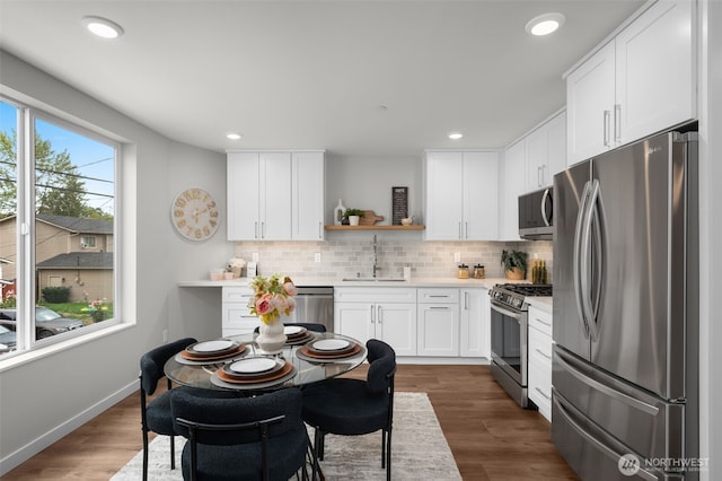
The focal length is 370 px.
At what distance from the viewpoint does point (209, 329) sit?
15.4 ft

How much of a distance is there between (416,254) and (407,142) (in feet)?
4.85

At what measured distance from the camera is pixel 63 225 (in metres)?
2.87

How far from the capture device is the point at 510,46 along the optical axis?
2.12 metres

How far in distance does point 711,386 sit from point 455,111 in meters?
2.48

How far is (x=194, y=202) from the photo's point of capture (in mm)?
4410

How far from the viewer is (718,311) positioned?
1477 mm

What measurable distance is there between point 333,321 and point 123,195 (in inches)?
97.1

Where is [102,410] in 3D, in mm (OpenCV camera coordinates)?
(-2133, 1399, 3041)

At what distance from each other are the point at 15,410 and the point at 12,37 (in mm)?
2200

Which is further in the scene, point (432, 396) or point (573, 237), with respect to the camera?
point (432, 396)

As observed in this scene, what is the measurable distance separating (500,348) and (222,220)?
359cm

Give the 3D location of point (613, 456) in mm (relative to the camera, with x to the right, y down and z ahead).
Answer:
(1232, 1055, 1803)

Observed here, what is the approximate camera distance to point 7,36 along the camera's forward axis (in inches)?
80.3

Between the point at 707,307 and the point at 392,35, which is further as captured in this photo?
the point at 392,35

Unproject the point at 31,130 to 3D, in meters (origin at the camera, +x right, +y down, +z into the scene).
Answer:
(-2.29, -0.76, 2.56)

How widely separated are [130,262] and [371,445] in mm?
2733

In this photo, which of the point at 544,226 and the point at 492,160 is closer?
the point at 544,226

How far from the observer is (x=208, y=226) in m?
4.55

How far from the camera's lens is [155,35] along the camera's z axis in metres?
2.01

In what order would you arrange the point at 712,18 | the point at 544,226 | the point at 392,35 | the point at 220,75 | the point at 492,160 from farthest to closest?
the point at 492,160 > the point at 544,226 > the point at 220,75 > the point at 392,35 > the point at 712,18

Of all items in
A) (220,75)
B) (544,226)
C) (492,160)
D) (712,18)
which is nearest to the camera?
(712,18)

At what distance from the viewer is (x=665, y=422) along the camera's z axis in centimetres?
154
